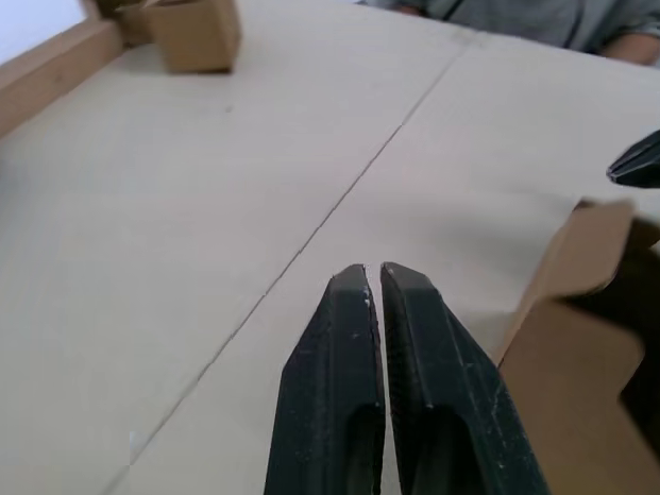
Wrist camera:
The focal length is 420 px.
Between the spot at pixel x=240, y=33 and the spot at pixel x=257, y=276, the object deeper in the scene is the spot at pixel x=240, y=33.
Between the spot at pixel x=234, y=64 and the spot at pixel x=409, y=10, the object deeper in the scene is the spot at pixel x=409, y=10.
Between the spot at pixel x=306, y=371 and the spot at pixel x=224, y=58, the object deeper in the scene is the spot at pixel x=224, y=58.
The depth of the spot at pixel x=17, y=101 is 38.3 cm.
The distance separating the spot at pixel x=224, y=58 and the spot at pixel x=409, y=10 is roughly 55.2 cm.
The real-world distance between the spot at pixel x=240, y=33 and the spot at pixel x=257, y=276 is approximately 34.7 cm.
